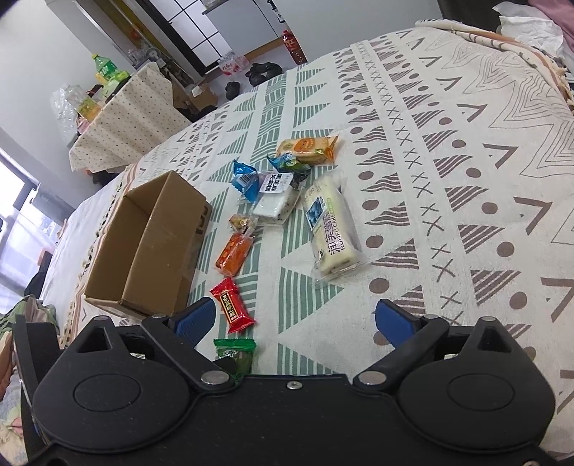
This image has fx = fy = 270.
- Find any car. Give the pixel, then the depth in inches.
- I can't tell, because I don't see any car.
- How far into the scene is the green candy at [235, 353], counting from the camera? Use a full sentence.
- The green candy at [235, 353] appears at a camera distance of 9.6 inches.
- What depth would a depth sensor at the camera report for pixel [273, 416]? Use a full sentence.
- The distance from the camera to pixel [273, 416] comes out to 1.8 inches.
